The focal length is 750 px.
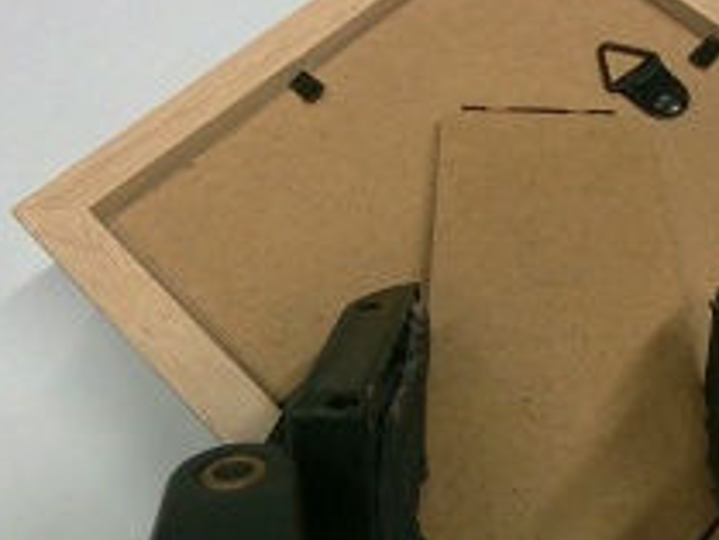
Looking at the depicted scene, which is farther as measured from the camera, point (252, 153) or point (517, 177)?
point (252, 153)

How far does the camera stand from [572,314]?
9.6cm

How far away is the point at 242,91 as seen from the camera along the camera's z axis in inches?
5.38

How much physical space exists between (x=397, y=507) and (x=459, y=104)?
78mm

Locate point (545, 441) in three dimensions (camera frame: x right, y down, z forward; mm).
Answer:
(23, 21, 89)

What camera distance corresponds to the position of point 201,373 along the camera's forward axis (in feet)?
0.371

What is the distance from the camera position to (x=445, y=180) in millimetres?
115

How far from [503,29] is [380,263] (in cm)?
5.4

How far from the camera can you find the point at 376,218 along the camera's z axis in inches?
4.92

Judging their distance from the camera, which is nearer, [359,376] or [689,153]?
[359,376]

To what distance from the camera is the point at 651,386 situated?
3.55 inches

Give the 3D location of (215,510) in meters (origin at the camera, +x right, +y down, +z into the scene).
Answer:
(-0.012, 0.020, 0.063)

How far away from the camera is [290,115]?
0.137m

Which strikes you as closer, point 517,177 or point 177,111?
point 517,177

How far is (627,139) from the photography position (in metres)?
0.122

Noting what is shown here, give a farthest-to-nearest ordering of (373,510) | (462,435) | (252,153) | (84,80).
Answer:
(84,80), (252,153), (462,435), (373,510)

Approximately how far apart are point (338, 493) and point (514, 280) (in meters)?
0.042

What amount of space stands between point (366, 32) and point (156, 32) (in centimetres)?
6.8

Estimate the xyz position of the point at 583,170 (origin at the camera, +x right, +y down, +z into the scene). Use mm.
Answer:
(36, -16, 116)

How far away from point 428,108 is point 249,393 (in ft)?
0.192

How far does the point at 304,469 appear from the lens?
7.1 centimetres

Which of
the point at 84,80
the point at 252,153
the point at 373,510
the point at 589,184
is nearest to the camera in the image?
the point at 373,510
